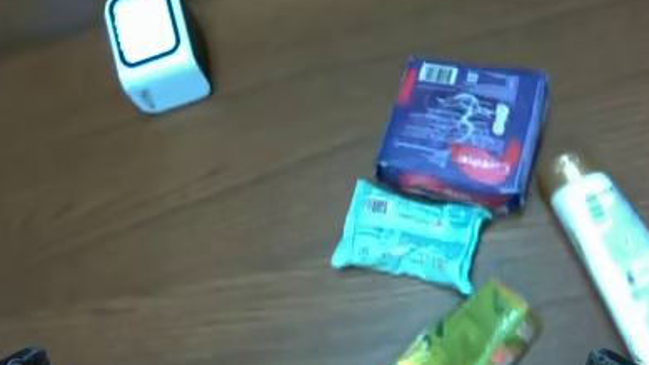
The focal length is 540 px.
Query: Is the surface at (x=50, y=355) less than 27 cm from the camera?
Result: No.
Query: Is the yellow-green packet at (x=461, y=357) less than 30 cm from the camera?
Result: No.
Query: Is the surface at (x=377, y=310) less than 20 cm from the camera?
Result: No.
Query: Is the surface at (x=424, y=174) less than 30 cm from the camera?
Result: No.
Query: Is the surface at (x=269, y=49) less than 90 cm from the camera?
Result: Yes.
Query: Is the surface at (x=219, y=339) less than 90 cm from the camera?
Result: Yes.
